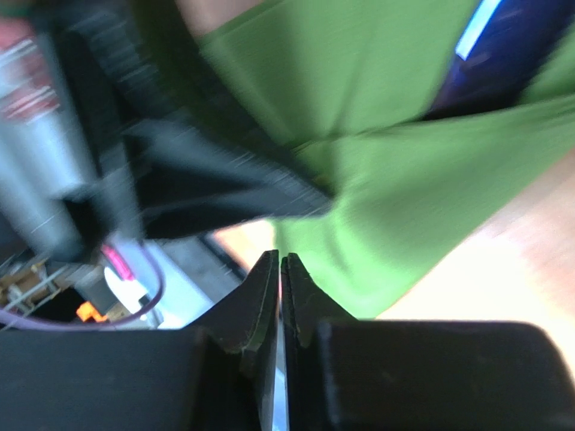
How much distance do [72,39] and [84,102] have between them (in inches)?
0.58

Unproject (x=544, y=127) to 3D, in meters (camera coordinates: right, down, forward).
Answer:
(0.064, -0.022, 0.097)

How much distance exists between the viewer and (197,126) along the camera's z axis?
106mm

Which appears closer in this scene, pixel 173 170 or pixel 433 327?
pixel 433 327

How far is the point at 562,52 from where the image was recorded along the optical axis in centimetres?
8.7

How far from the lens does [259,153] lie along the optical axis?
12.9 cm

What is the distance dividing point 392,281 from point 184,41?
12.7cm

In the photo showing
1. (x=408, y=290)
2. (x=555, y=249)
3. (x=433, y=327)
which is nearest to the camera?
(x=433, y=327)

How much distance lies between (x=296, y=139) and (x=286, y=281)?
0.243 ft

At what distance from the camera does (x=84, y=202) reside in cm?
12.0

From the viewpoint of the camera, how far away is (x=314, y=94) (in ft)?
0.47

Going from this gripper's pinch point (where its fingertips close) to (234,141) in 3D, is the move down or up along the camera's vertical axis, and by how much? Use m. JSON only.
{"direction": "up", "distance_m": 0.040}

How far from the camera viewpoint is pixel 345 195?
16.1cm

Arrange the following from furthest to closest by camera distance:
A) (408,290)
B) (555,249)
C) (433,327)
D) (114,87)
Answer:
(408,290)
(555,249)
(114,87)
(433,327)

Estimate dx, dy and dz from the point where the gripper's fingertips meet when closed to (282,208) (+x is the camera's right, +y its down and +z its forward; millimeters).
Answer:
(1, -20, 11)

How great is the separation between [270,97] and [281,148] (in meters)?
0.03

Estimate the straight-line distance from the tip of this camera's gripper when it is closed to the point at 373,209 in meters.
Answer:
0.04

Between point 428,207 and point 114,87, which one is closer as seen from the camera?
point 114,87

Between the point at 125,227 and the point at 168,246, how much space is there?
30.7 centimetres

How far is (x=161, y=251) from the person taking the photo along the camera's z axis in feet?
1.52

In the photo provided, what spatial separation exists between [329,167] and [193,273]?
1.008ft

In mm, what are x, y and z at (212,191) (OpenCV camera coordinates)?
(-27, -9, 141)

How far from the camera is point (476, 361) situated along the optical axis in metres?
0.03

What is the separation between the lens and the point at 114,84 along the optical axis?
0.291 ft

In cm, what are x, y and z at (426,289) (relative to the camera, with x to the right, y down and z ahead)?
(6.1, 3.3, 17.1)

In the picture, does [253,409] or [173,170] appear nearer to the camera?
[253,409]

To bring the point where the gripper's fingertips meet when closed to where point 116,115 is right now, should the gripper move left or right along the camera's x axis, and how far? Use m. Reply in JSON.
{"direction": "left", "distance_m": 0.039}
